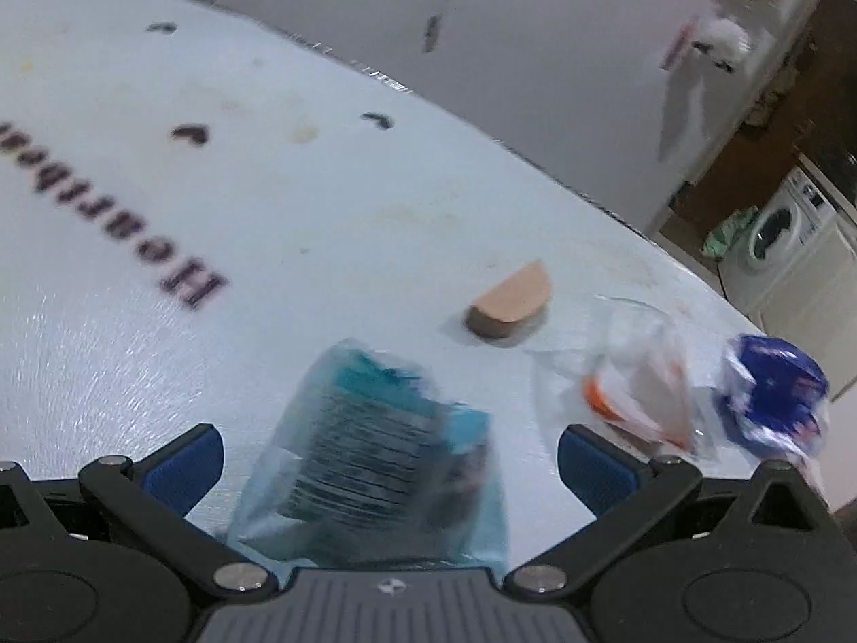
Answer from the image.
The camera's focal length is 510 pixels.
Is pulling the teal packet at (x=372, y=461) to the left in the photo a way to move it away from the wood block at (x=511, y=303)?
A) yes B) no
A) yes
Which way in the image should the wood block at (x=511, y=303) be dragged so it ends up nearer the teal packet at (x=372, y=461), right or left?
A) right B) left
B) left
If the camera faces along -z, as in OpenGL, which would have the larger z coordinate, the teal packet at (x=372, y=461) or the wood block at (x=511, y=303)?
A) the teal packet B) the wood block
A) the teal packet
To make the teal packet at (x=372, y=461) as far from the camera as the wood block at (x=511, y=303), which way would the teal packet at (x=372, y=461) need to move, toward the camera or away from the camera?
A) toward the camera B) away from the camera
B) away from the camera
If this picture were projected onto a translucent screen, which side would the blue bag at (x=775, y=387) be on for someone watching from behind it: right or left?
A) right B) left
B) left
